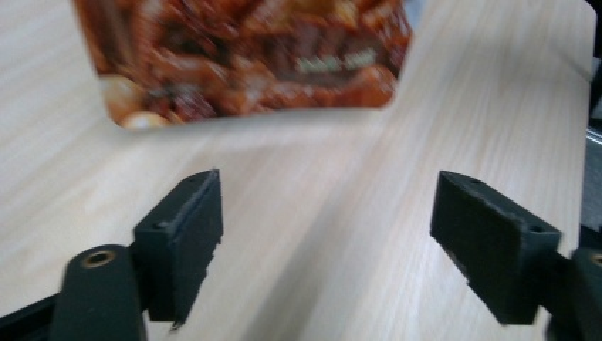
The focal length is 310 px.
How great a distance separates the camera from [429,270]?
0.166 m

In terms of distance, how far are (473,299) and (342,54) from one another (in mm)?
148

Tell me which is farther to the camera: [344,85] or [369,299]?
[344,85]

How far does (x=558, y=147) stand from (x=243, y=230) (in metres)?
0.228

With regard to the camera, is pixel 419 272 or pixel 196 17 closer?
pixel 196 17

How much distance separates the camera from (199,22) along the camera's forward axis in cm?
14.2

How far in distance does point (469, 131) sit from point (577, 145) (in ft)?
0.268

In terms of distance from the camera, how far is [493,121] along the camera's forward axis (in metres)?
0.224

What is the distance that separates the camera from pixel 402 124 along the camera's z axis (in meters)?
0.214

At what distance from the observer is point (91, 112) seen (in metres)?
0.192

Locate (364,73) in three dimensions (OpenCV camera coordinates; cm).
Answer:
(3.7, -5.7, 17.9)

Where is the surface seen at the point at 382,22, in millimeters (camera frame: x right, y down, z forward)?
(42, -77, 159)

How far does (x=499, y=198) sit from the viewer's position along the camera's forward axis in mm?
78

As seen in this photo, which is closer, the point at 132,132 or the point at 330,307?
the point at 330,307

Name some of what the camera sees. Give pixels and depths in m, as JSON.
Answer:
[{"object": "snack bag", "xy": [243, 60], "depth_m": 0.161}]

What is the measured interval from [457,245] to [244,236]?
0.357ft

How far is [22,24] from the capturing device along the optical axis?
22.2 centimetres

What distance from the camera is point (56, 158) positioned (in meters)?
0.175
